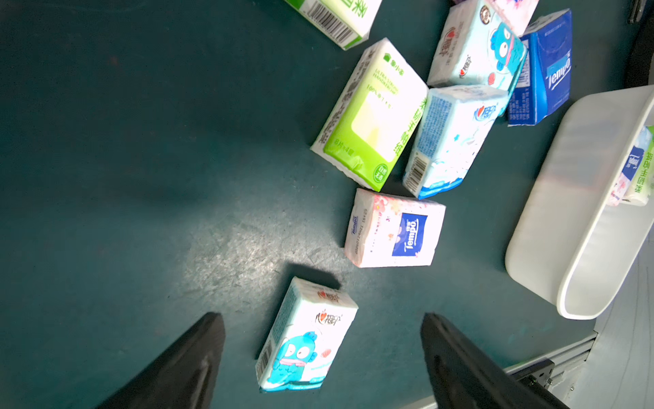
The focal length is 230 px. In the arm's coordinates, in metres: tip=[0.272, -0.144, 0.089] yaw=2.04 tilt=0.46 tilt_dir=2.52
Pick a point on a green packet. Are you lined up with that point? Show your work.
Green packet: at (366, 132)
Going straight down, the gripper lands at: (280, 247)
Gap right in the picture ≈ 0.050 m
Gap up in the picture ≈ 0.074 m
Picture right, in the arm's axes = (cos(yaw), sin(yaw)) = (cos(2.04), sin(2.04)) = (-0.452, 0.892)
Picture up, in the arm's axes = (-sin(yaw), cos(yaw)) = (-0.892, -0.452)
Move = gap right × picture right + gap up × picture up = 0.050 × (-0.452, 0.892) + 0.074 × (-0.892, -0.452) = (-0.089, 0.011) m
Goal = tip + move = (0.272, -0.144) + (-0.089, 0.011) = (0.183, -0.133) m
Distance to move = √((-0.089)² + 0.011²) = 0.090 m
Lined up (within 0.02 m)? 0.090 ≥ 0.02, so no
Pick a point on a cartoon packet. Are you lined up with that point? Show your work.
Cartoon packet: at (316, 313)
Going straight down, the gripper lands at: (280, 247)
Gap right in the picture ≈ 0.017 m
Gap up in the picture ≈ -0.039 m
Picture right, in the arm's axes = (cos(yaw), sin(yaw)) = (cos(2.04), sin(2.04)) = (-0.452, 0.892)
Picture up, in the arm's axes = (-sin(yaw), cos(yaw)) = (-0.892, -0.452)
Move = gap right × picture right + gap up × picture up = 0.017 × (-0.452, 0.892) + (-0.039) × (-0.892, -0.452) = (0.027, 0.033) m
Goal = tip + move = (0.272, -0.144) + (0.027, 0.033) = (0.299, -0.111) m
Distance to move = √(0.027² + 0.033²) = 0.043 m
Lined up (within 0.02 m)? 0.043 ≥ 0.02, so no
